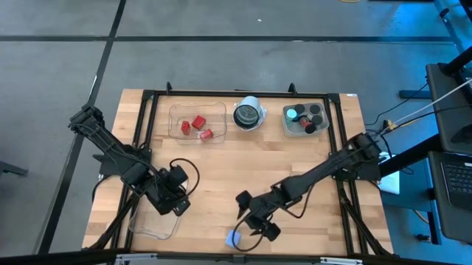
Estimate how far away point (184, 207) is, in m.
0.71
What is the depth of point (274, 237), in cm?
77.1
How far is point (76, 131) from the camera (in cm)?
67.3
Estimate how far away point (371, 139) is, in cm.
67.6
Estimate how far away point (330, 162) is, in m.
0.67
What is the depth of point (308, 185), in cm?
69.6
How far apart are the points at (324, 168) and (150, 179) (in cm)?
49.3
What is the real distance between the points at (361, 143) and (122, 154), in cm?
67.1
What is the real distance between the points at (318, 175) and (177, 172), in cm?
43.2
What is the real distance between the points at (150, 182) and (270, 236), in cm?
42.4
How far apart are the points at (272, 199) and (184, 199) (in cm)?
27.0
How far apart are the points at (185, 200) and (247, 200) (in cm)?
22.0
